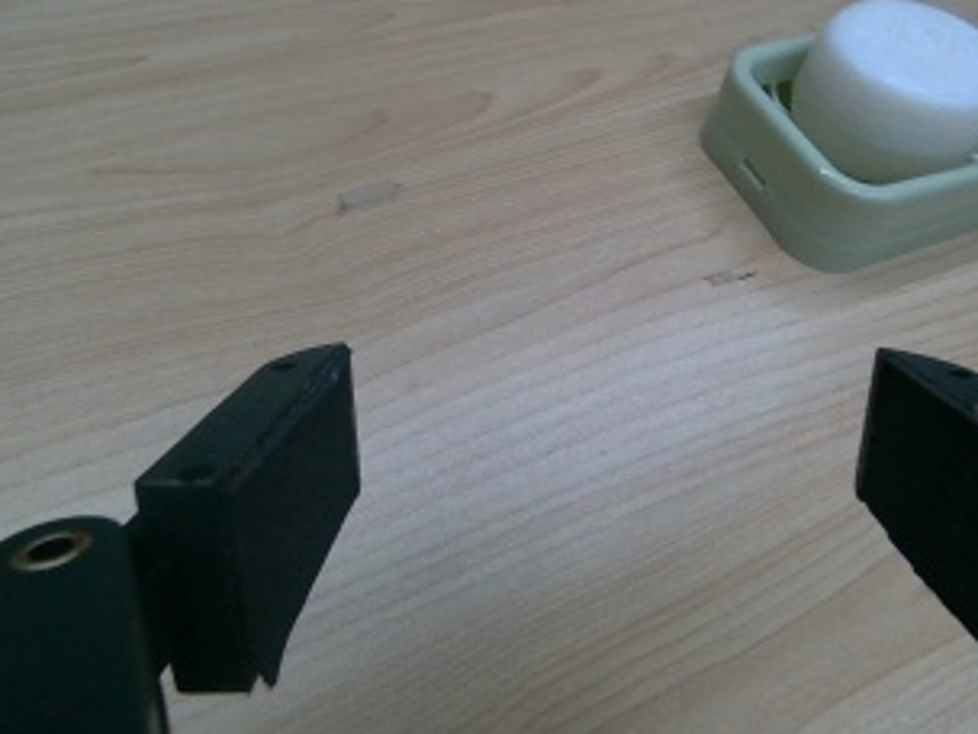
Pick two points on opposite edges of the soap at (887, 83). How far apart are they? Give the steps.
Actual span ≈ 6.4 cm
Edge pixels: (820, 29), (974, 152)
Span in pixels = sqrt((974 - 820)^2 + (152 - 29)^2) = 197 px
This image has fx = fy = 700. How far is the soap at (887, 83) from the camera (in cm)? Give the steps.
Distance = focal length * actual span / span in pixels = 700 * 6.4 / 197 = 22.7 cm
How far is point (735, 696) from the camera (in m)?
0.163
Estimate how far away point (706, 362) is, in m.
0.215
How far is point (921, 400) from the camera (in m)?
0.084
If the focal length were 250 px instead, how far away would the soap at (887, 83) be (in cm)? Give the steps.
Distance = focal length * actual span / span in pixels = 250 * 6.4 / 197 = 8.1 cm
